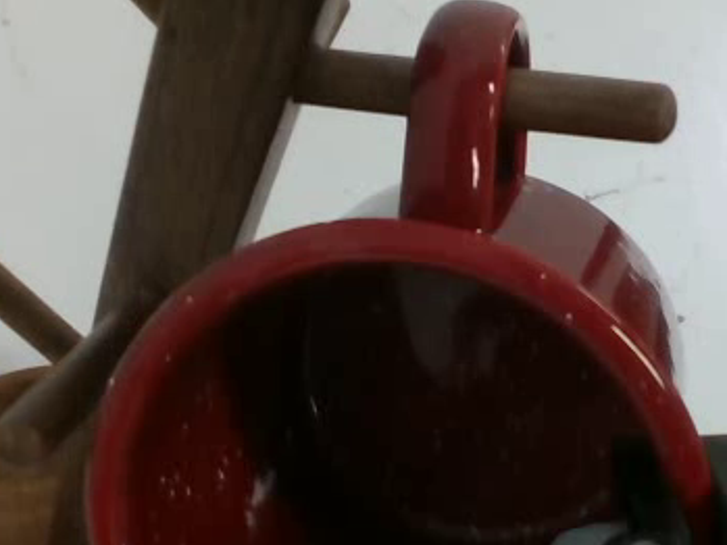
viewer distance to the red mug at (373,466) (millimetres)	248
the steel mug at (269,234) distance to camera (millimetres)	Not in view
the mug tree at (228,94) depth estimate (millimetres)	216
